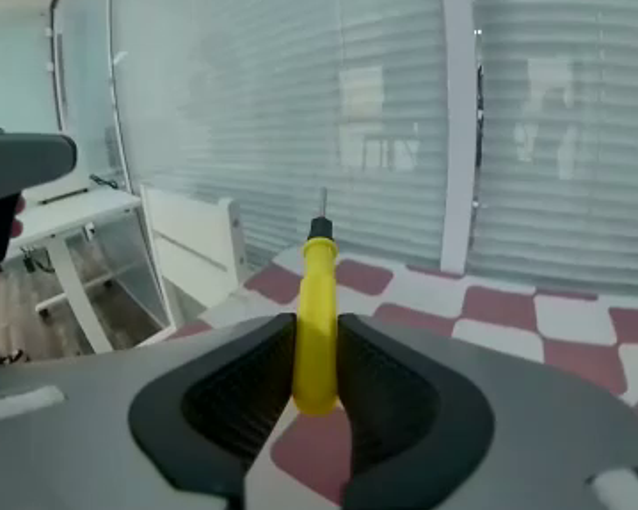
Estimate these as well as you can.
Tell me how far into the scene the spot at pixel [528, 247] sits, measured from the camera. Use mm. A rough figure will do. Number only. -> 293
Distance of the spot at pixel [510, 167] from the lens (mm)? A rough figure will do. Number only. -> 263
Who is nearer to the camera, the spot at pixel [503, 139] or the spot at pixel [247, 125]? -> spot at pixel [503, 139]
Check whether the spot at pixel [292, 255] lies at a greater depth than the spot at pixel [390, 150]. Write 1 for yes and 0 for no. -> 1
